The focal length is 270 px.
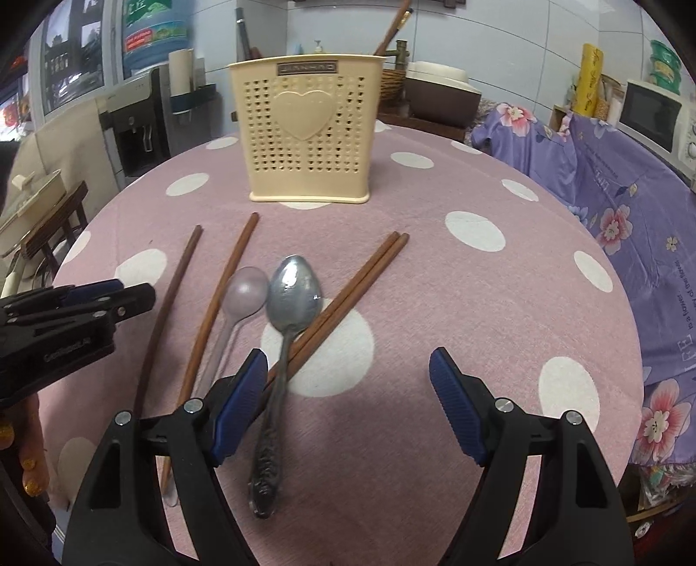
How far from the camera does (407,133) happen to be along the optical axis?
48.4 cm

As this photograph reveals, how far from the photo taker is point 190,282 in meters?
0.189

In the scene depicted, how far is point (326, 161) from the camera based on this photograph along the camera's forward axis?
0.244m

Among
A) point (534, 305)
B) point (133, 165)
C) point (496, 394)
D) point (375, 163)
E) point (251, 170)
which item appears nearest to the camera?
point (496, 394)

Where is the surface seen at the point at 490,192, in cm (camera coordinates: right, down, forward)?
(20.3, -12.6, 32.8)

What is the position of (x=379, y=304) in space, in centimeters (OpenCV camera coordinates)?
(2.2, 1.6, 18.3)

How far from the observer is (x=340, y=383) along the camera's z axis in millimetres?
142

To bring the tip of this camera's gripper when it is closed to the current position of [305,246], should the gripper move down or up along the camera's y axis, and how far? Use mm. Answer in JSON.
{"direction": "up", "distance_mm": 66}

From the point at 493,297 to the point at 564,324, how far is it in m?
0.076

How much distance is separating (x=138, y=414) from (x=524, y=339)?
0.267 meters

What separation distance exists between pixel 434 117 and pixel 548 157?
38.2 cm

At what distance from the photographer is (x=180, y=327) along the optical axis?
15.9 cm

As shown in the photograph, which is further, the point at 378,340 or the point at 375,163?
the point at 375,163

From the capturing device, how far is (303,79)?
179mm

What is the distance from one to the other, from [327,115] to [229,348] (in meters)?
0.205

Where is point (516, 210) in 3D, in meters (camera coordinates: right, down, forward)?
(0.227, -0.096, 0.300)

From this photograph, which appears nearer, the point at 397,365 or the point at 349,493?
the point at 349,493

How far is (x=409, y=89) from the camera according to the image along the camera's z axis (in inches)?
24.25

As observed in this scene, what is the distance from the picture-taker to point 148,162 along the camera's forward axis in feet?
2.426

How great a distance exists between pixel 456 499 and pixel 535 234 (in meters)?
0.294

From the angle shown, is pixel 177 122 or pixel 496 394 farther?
pixel 177 122

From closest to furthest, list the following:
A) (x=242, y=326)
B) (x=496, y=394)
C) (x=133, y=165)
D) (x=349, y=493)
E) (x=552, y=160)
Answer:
(x=349, y=493) → (x=496, y=394) → (x=242, y=326) → (x=552, y=160) → (x=133, y=165)

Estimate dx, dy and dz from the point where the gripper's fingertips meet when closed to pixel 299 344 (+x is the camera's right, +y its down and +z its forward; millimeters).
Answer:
(-30, 1, 24)

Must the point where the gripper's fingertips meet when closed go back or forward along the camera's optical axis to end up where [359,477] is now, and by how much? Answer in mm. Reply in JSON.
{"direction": "back", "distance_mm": 24}

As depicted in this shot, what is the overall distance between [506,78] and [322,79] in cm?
116.6

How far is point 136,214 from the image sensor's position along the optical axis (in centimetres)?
26.5

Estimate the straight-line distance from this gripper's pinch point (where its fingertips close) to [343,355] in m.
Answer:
0.027
